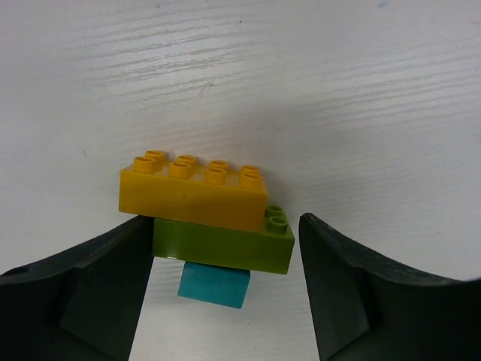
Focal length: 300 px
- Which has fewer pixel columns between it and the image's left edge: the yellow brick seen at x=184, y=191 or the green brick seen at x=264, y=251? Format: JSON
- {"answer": "the yellow brick"}
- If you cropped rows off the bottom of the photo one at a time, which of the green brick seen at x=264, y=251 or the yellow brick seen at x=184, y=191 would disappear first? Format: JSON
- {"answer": "the green brick"}
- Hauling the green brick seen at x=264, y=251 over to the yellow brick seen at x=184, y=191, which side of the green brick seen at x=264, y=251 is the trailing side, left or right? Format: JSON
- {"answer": "right"}
